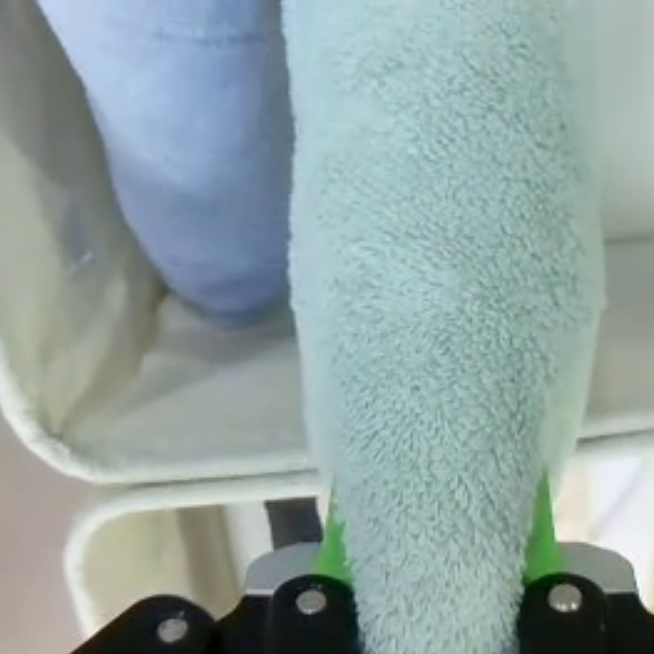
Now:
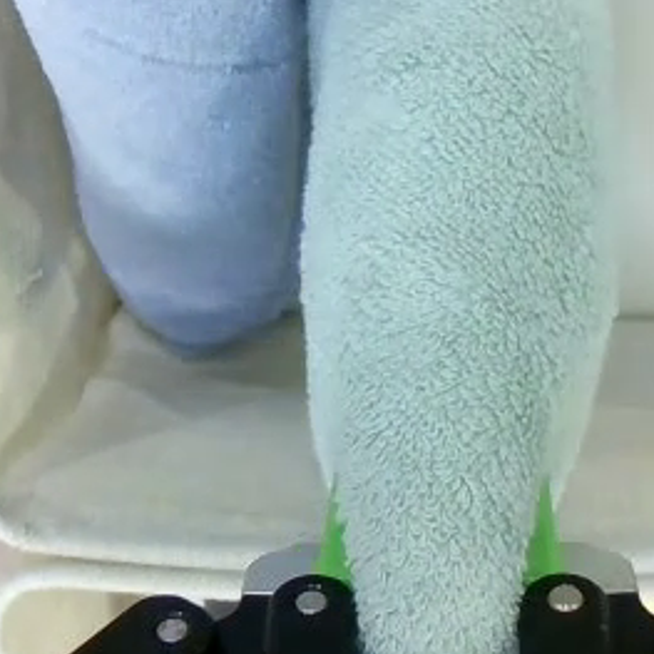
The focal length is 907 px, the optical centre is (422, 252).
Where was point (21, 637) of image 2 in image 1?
[100, 573]
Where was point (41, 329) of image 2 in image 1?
[95, 307]
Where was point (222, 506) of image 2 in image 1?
[268, 425]
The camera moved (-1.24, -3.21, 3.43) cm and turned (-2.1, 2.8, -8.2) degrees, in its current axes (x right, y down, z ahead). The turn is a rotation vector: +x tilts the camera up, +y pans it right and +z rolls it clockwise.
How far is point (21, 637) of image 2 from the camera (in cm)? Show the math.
In image 1: (100, 573)
Lens distortion: too large to triangulate
Depth ~ 22.5 cm
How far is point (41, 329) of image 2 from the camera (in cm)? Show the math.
In image 1: (95, 307)
Lens distortion: too large to triangulate
Depth ~ 25.6 cm
